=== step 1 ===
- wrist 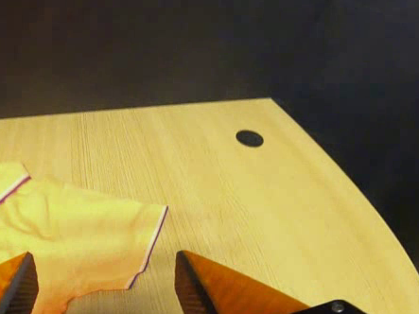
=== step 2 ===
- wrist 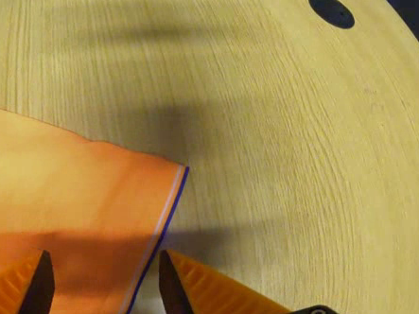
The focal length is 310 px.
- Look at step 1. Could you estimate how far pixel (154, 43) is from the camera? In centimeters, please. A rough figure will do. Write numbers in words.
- forty-eight centimetres
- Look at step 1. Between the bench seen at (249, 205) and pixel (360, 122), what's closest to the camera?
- the bench seen at (249, 205)
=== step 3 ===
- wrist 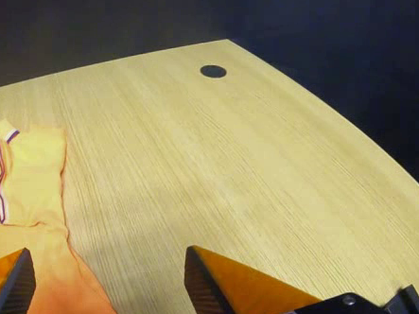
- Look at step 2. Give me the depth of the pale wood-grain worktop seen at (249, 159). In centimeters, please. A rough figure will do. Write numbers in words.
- nineteen centimetres
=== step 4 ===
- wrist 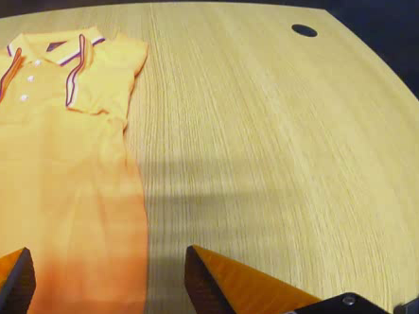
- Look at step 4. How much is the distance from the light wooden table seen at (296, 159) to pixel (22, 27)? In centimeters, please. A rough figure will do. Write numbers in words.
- fifty-eight centimetres
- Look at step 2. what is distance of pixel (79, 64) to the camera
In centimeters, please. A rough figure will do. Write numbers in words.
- nineteen centimetres
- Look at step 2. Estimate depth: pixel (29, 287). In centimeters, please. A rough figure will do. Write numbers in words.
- ten centimetres
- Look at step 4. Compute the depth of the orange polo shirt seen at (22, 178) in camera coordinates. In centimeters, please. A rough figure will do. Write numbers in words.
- twenty-five centimetres
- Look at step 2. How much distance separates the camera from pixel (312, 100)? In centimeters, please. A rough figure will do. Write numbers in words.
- twenty-two centimetres
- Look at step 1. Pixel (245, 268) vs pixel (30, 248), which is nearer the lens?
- pixel (30, 248)
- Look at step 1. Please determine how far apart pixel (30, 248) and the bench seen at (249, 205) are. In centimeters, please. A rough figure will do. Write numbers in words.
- twenty-eight centimetres
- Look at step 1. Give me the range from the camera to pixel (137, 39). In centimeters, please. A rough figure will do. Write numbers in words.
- forty-six centimetres
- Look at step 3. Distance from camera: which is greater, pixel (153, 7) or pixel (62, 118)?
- pixel (153, 7)
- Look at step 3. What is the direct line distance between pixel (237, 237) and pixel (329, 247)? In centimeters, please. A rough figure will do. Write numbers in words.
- eleven centimetres
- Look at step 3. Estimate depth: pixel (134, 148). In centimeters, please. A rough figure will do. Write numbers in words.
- forty centimetres
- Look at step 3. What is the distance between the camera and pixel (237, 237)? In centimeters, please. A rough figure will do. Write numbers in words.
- thirty-two centimetres
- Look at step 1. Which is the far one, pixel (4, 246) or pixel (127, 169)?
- pixel (127, 169)
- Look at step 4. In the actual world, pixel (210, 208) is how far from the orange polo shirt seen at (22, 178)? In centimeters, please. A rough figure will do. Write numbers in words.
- eighteen centimetres
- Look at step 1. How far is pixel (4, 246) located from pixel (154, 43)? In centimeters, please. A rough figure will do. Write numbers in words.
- forty-two centimetres
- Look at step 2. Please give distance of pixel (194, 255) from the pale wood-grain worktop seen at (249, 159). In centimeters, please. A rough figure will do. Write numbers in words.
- seven centimetres
